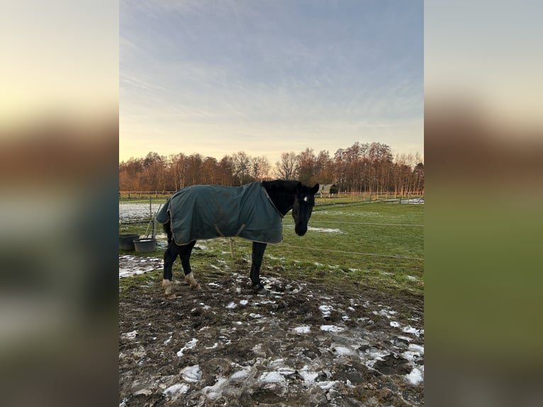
Prompt: The black horse located at (x=232, y=220) is how far from the camera (feet)? A rough figure will do.
Response: 14

